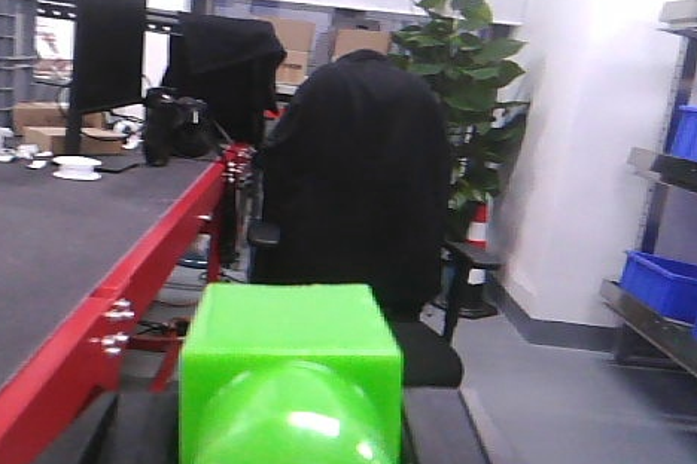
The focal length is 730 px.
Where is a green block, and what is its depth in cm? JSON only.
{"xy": [289, 374], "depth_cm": 9.2}
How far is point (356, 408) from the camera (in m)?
0.091
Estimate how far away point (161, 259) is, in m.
1.265
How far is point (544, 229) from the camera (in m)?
3.086
